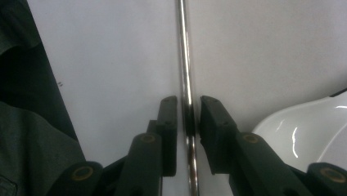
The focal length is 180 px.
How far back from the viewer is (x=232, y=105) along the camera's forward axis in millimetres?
111

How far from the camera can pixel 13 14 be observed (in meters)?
0.16

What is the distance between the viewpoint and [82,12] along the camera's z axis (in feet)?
0.36

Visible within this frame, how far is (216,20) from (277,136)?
0.252 feet

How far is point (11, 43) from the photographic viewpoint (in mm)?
146

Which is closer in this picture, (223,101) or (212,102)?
(212,102)

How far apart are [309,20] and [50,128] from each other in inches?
8.49

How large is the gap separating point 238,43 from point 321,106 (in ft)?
0.19

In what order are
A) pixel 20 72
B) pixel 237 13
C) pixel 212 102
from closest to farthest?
pixel 212 102 → pixel 237 13 → pixel 20 72

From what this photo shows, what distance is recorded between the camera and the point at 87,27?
0.11 meters

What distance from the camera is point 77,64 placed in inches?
4.36

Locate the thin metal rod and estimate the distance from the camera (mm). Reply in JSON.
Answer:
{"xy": [185, 61], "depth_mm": 109}

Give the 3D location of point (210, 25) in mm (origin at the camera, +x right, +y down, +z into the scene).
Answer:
(22, -44, 109)

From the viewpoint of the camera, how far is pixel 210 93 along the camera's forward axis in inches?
4.37

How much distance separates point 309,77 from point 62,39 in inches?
6.15

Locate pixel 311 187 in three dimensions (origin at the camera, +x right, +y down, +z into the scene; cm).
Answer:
(3.8, 2.5, 4.9)

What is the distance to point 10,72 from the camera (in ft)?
0.51

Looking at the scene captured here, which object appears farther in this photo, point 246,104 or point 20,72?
point 20,72
